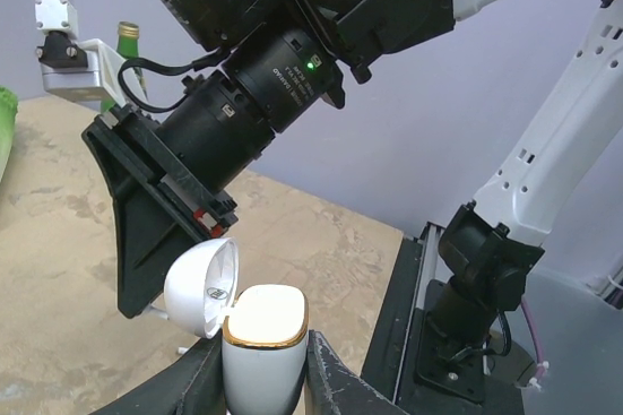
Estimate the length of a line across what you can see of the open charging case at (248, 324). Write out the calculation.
True span ≈ 4.9 cm
Endpoints: (196, 245), (298, 400)
Span in pixels = √((298 - 196)² + (400 - 245)²) = 186 px
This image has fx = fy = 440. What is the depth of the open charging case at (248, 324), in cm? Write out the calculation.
Distance from the camera = focal length · true span / span in pixels = 440 · 4.9 / 186 = 11.6 cm
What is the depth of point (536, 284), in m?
0.666
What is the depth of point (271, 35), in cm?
25.0
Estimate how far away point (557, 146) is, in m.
0.364
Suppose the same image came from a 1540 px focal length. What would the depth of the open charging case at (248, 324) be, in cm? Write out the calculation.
Distance from the camera = focal length · true span / span in pixels = 1540 · 4.9 / 186 = 40.6 cm
